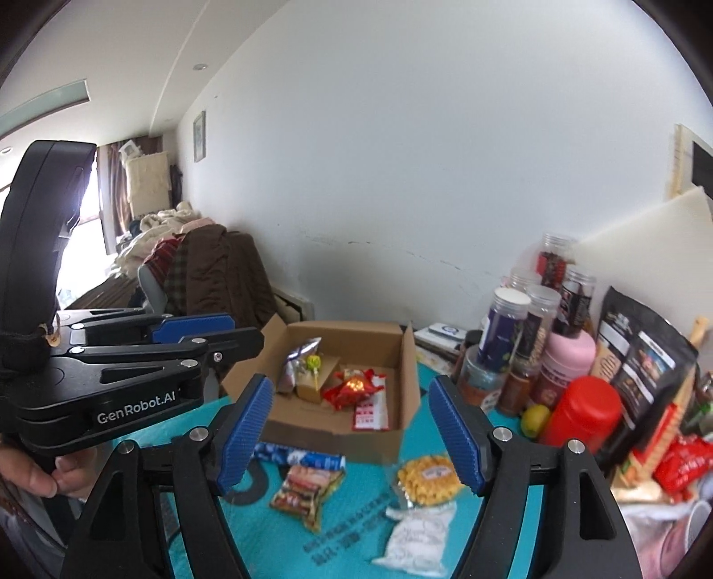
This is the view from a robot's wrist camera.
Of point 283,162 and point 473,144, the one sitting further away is point 283,162.
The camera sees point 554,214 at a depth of 38.5 centimetres.
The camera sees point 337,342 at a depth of 53.5 centimetres.
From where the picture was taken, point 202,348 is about 11.1 centimetres away.
